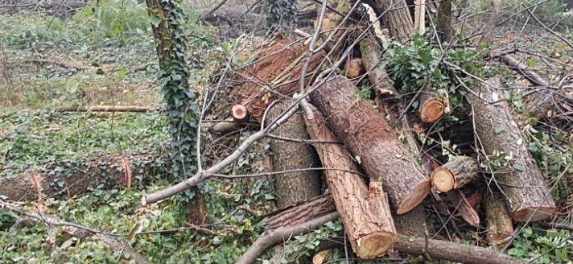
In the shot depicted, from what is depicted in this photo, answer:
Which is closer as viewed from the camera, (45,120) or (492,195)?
(492,195)

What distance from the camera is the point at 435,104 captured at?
4.40 m

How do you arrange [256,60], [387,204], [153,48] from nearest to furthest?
[387,204] < [256,60] < [153,48]

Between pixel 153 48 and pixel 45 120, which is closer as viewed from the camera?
pixel 45 120

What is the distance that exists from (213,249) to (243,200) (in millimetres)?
639

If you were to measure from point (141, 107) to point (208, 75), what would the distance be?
1.20 metres

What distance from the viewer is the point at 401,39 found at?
5.17 m

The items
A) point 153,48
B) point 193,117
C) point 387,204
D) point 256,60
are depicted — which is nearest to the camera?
point 387,204

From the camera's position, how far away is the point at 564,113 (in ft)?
15.6

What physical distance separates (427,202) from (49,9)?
696cm

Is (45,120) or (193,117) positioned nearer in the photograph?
(193,117)

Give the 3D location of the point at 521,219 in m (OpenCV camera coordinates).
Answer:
(1.75, 0.65, 3.87)

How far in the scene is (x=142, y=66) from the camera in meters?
10.1

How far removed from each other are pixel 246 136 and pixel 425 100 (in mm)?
1867

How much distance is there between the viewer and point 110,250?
412 cm

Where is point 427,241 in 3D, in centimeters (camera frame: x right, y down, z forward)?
(101, 78, 375)

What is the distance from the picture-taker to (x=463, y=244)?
12.2 feet

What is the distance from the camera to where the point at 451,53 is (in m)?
4.70

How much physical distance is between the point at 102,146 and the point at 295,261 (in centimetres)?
291

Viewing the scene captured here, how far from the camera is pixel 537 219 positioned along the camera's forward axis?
3874 millimetres

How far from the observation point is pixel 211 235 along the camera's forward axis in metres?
4.46

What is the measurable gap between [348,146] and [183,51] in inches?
60.1

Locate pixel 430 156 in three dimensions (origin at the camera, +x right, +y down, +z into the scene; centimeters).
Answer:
(119, 20, 434)
